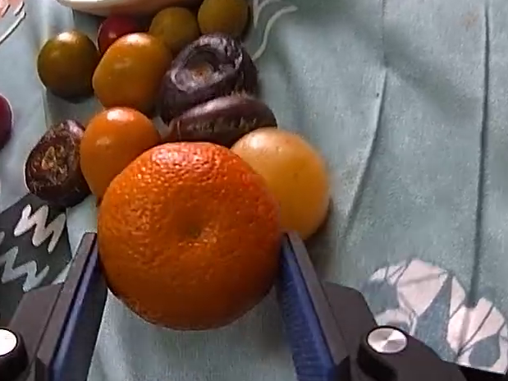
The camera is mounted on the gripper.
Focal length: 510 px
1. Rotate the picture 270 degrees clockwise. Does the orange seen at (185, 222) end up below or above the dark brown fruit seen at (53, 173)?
above
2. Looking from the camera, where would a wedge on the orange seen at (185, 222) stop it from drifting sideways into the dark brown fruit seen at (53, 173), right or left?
left
